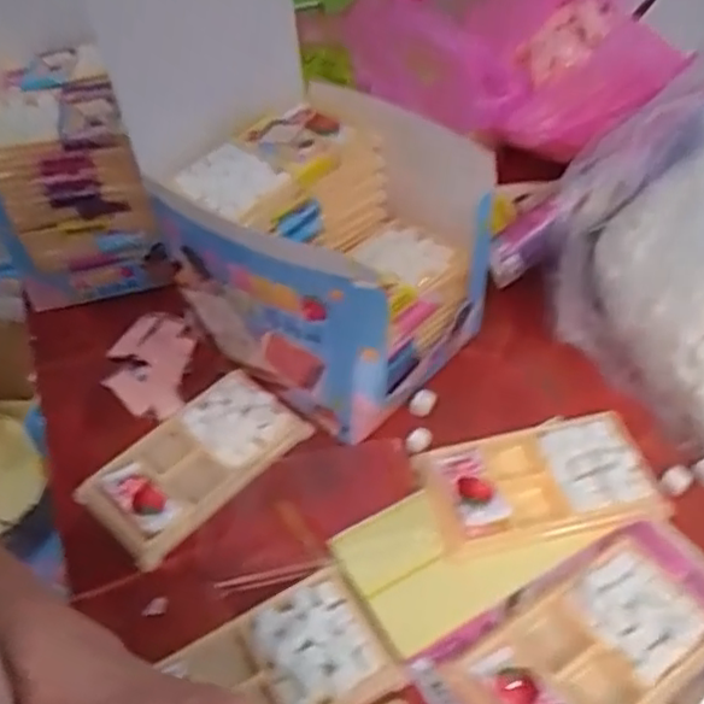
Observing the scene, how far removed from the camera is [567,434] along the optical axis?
0.497m

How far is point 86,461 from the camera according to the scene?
51.7 cm

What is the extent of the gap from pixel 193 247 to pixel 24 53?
26.7 cm

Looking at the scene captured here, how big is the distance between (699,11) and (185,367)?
589 mm

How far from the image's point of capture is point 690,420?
0.501 meters

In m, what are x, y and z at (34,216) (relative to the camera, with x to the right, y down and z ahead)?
(-0.235, -0.100, 0.563)

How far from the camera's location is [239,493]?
47.8 cm

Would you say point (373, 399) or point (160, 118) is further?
point (160, 118)

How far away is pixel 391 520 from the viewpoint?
0.464 meters

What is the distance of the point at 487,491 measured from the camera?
46.1 cm

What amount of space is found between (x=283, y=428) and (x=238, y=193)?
0.515ft

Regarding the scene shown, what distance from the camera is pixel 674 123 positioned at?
1.773 ft

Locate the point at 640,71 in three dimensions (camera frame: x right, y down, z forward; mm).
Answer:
(250, -243, 657)

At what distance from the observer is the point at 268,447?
50.1cm

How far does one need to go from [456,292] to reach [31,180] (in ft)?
1.029

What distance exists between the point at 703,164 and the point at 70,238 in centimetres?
47.2

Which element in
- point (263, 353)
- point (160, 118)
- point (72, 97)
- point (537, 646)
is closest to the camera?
point (537, 646)

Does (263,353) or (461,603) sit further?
(263,353)

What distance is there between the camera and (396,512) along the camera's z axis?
465 millimetres

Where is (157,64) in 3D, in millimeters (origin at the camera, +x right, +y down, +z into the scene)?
(-174, -258, 681)

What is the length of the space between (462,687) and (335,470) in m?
0.154

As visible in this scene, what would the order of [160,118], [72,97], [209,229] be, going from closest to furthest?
[209,229]
[72,97]
[160,118]
